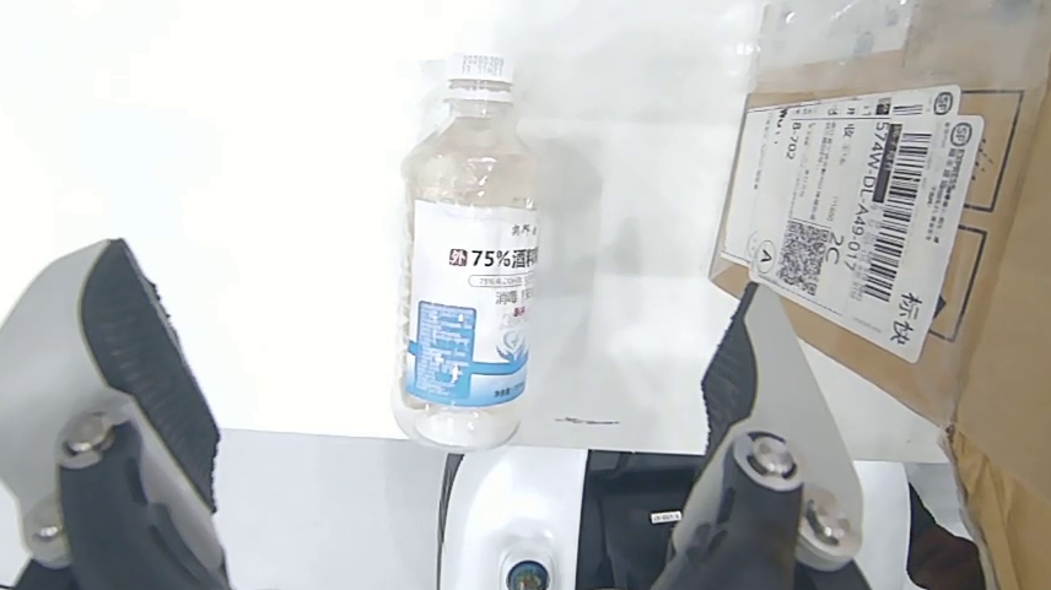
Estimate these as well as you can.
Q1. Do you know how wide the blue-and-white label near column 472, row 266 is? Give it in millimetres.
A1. 51 millimetres

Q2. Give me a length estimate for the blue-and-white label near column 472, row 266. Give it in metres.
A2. 0.087 metres

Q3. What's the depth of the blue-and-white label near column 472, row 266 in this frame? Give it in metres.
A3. 0.247 metres

